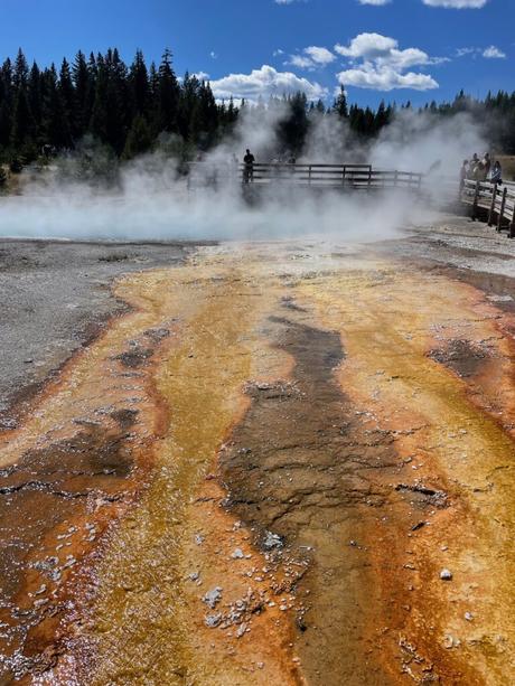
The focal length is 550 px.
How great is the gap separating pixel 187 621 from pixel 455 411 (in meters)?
2.96

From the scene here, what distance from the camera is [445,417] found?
4.64 meters

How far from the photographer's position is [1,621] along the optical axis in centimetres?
275

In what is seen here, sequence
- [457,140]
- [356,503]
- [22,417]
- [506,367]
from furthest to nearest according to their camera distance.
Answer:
[457,140] → [506,367] → [22,417] → [356,503]

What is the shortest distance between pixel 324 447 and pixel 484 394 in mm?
1774

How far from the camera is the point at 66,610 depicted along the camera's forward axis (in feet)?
9.25

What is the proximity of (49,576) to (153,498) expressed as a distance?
84 cm

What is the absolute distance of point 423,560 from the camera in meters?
3.15

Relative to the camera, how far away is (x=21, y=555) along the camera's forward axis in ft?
10.4

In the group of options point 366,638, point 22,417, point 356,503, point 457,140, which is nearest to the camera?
point 366,638

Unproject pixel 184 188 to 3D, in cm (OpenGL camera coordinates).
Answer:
(-290, 611, -2189)

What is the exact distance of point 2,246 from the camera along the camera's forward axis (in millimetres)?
11547

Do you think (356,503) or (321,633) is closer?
(321,633)

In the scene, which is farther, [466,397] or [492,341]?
[492,341]

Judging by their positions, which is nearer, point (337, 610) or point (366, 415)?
point (337, 610)

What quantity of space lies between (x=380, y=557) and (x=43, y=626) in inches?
71.6

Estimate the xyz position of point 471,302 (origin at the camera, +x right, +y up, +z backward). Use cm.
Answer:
(301, 57, -776)

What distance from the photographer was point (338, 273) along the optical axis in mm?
9562

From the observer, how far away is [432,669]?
2.51 metres

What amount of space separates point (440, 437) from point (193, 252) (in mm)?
8155

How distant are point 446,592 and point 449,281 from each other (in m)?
6.89

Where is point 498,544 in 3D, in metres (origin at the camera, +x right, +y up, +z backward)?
(1.42, -1.18, -3.25)

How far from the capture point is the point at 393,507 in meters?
3.58
